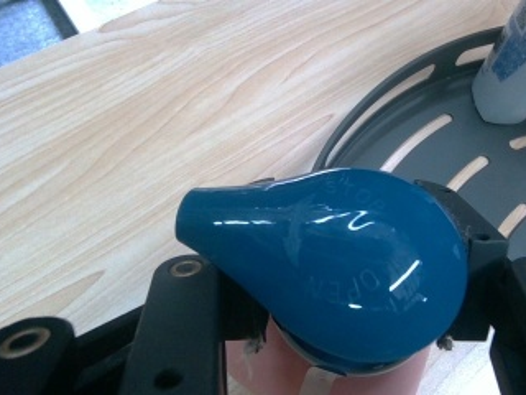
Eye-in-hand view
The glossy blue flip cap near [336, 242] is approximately 5 centimetres in width.
